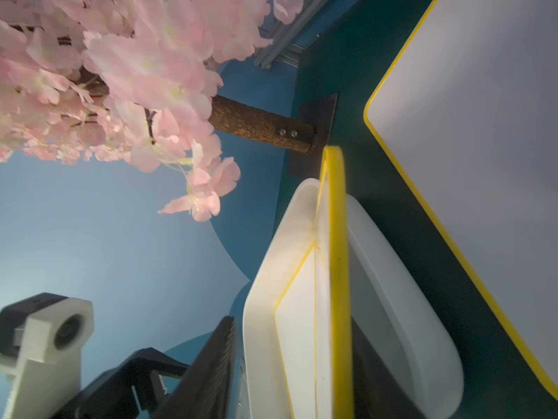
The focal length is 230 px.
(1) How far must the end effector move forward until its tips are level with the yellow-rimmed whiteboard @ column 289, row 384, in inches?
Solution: 6.1 inches or so.
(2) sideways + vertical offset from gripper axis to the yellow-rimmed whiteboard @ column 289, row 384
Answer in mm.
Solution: It's 16 millimetres right and 338 millimetres down.
